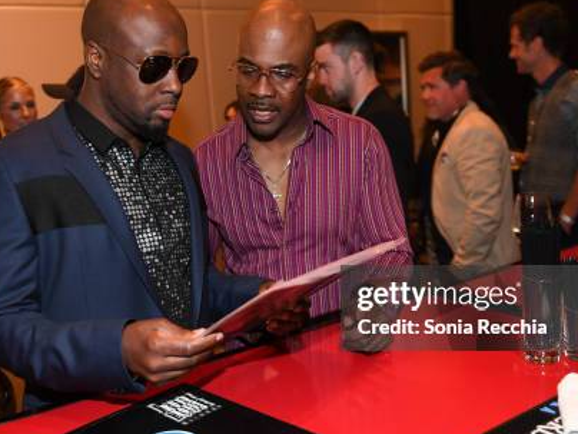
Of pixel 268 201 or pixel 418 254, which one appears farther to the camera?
pixel 418 254

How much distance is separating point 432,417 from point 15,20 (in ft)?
10.5

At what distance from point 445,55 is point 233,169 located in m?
2.17

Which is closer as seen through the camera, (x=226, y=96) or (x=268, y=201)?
(x=268, y=201)

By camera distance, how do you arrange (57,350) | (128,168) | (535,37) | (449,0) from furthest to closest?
(449,0)
(535,37)
(128,168)
(57,350)

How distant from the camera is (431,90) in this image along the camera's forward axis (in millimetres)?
3559

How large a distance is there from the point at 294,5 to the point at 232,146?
46 centimetres

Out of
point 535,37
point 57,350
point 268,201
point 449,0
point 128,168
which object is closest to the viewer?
point 57,350

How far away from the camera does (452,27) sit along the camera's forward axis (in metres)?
6.26

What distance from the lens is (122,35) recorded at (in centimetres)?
139

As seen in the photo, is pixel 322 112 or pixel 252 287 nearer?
pixel 252 287

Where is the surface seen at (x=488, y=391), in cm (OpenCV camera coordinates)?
(38, 34, 127)

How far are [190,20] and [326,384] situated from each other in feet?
11.3

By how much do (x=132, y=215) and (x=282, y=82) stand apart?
64 centimetres

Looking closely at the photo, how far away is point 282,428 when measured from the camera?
3.68 ft

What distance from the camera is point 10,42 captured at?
3.43 metres

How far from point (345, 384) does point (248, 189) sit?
802 mm

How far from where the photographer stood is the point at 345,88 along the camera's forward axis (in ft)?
10.3

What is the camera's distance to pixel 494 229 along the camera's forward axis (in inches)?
125

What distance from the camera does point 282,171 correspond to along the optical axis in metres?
2.02

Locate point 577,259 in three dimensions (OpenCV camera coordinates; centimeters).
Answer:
(61, 9, 140)

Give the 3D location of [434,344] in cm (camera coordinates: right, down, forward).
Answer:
(33, 29, 151)

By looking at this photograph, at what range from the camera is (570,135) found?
12.4ft
